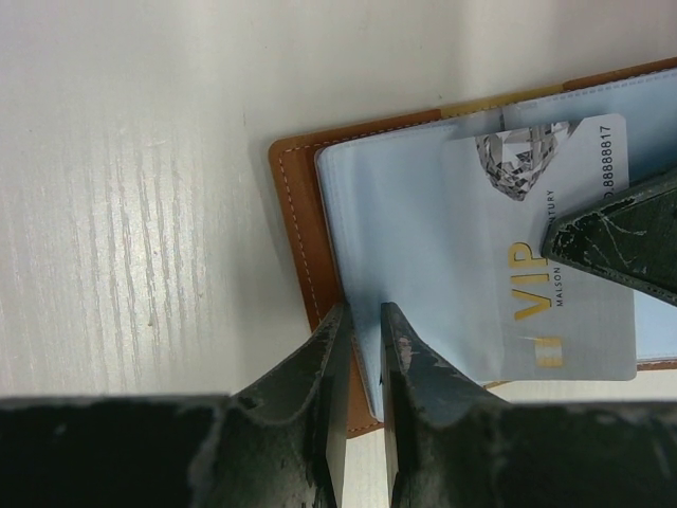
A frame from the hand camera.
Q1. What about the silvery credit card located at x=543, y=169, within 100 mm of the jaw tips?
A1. yes

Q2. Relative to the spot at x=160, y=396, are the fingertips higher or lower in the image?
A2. higher

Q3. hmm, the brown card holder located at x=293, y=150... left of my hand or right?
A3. left

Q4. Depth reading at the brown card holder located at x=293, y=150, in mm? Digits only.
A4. 141

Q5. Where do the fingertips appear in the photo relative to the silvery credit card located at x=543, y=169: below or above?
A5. below

